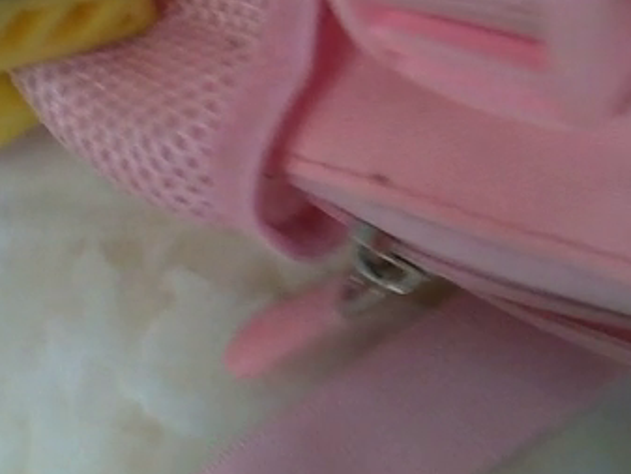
**How far is the loose strap at (409, 424) from me, looking through this camera?**
126 mm

**Please identify which of point (616, 184) and point (83, 452) is nearest the camera.**
point (616, 184)

**the depth at point (208, 444)?**
135 mm

**What depth does the camera see point (278, 429) at?**
132 mm

**How much distance separates the camera from point (485, 364)?**
125 mm

**how far is point (83, 452) from the loose strap at (409, 424) in real life**
64 mm

